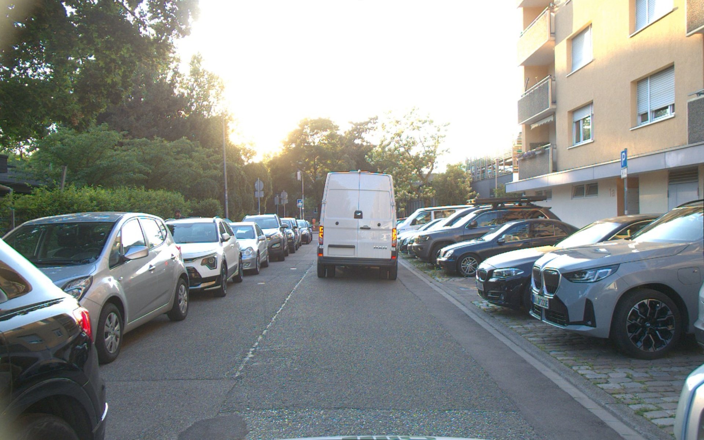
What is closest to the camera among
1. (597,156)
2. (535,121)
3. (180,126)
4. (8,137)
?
(8,137)

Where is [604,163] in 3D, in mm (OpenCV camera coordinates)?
(7912, -1608, 18975)

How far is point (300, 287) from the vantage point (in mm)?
13081

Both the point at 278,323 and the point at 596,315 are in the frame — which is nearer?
the point at 596,315

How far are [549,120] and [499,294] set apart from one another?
18693 millimetres

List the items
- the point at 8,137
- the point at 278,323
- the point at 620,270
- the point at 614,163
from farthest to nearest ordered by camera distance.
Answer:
the point at 614,163 > the point at 8,137 > the point at 278,323 > the point at 620,270

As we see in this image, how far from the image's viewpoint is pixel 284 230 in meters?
22.4

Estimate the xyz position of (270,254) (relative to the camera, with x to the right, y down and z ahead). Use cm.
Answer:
(-289, 121, 1961)

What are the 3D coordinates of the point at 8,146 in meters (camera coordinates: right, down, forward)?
(-9.98, -1.89, 16.93)

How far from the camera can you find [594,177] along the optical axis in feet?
64.9

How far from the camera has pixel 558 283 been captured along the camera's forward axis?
7110mm

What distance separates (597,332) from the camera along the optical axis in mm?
6470

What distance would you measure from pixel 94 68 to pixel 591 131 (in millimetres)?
16799

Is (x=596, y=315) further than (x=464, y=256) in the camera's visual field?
No

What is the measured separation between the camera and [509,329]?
8336mm

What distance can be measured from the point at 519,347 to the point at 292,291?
6020 mm

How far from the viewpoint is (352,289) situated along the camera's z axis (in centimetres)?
1262

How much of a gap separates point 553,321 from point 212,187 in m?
36.7

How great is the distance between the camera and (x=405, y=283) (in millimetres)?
14371

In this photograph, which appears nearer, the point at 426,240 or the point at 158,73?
the point at 158,73

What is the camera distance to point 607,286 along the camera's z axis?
6407 millimetres

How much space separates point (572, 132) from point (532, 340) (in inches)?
706

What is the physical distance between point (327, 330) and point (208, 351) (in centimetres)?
175
